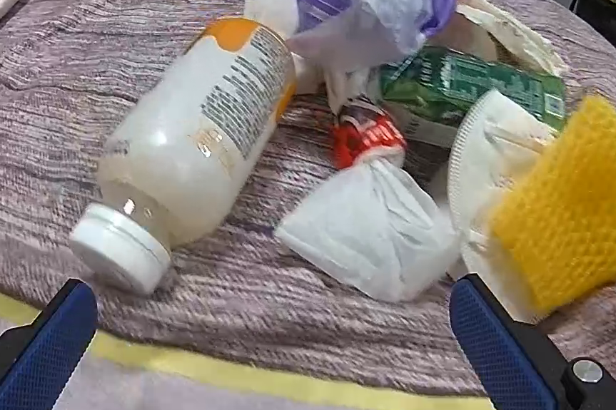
If the camera image is displayed rotated a half-turn, which side, right or left, would the white face mask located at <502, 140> be on relative to the bottle located at <173, 169>?
left

Viewing this photo upside down, on which side of the white face mask does the bottle located at <173, 169> appear: left or right?
right

